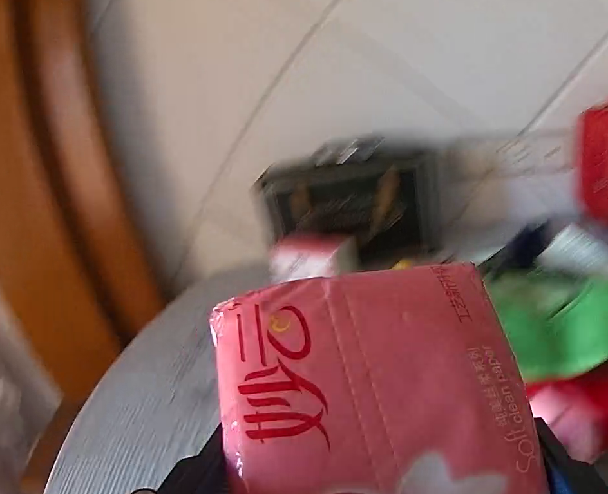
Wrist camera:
The dark framed box located at 351,199 appears at a camera distance of 617 millimeters.
Of the pink tissue pack located at 382,458 and the grey-clothed table located at 138,413, the one nearer the lens is the pink tissue pack.
Of the two, the surface at 261,316 and the surface at 541,115, the one nearest the camera is the surface at 261,316.
The surface at 560,257 is at a depth of 377 millimeters.
The camera's distance to the surface at 196,438 comes out to 399 millimeters.
From the grey-clothed table located at 138,413 to the dark framed box located at 351,199 it is 440 millimeters.
